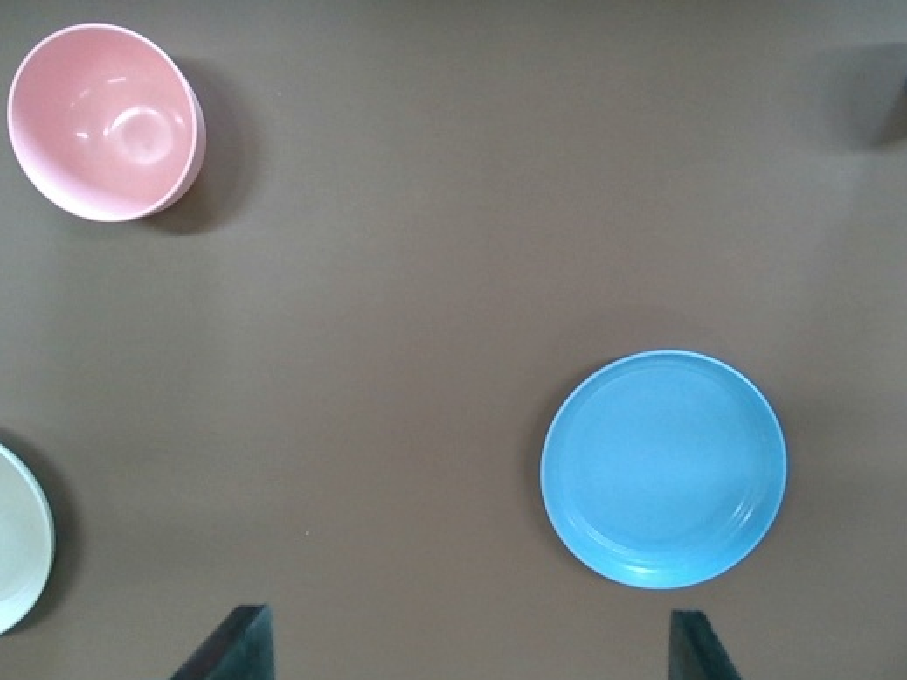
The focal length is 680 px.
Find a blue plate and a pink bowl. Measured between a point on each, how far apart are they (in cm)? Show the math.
Blue plate: pixel (663, 460), depth: about 56.4 cm
Pink bowl: pixel (107, 131), depth: about 52.3 cm
Offset in the image plane: about 51.3 cm
Depth offset = 56.4 - 52.3 = 4.1 cm
Total distance = sqrt(offset in the image plane^2 + depth offset^2) = sqrt(51.3^2 + 4.1^2) = 51.5 cm
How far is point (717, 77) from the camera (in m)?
0.52
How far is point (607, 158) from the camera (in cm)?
53.3
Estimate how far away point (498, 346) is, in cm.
55.5
